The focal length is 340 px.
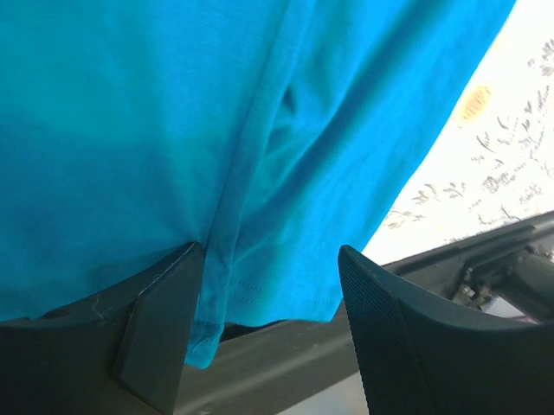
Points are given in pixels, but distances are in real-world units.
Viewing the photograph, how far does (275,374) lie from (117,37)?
23.6 centimetres

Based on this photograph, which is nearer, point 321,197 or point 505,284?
point 321,197

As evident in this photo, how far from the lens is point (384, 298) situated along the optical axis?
3.41 inches

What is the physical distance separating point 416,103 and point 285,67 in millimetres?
81

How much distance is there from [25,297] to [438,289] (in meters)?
0.328

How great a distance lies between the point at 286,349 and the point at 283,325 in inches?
1.14

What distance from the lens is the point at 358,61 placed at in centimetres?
13.9

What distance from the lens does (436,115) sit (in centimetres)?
17.6

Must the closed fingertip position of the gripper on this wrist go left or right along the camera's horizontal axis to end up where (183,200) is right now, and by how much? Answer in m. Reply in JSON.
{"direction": "left", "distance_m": 0.032}

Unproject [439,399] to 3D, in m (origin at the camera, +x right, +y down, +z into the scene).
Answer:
(0.032, 0.036, 0.063)

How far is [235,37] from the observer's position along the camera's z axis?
0.111m

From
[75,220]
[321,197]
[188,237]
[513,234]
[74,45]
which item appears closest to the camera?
[74,45]

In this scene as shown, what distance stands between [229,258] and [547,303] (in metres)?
0.350

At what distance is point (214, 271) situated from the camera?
0.155m

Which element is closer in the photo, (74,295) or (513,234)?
(74,295)

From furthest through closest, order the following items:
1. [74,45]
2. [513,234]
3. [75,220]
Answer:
[513,234] > [75,220] > [74,45]

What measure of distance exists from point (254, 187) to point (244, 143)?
0.022 metres

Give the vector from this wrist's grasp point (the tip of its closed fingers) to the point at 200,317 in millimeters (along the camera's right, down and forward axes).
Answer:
(-32, 34, 15)

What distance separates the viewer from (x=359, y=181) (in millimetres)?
174

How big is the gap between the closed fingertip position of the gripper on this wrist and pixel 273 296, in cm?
4.0

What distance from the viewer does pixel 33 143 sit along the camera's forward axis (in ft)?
0.325

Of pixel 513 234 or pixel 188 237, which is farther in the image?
pixel 513 234

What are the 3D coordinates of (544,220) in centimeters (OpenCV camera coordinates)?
(30.8, 1.0, 37.6)

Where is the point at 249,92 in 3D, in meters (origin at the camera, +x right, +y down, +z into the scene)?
(-0.008, -0.044, 0.125)

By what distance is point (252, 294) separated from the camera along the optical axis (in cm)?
17.3

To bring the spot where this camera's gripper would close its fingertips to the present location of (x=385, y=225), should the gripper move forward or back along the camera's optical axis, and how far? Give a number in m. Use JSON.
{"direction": "forward", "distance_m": 0.069}

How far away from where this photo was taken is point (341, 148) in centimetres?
15.3
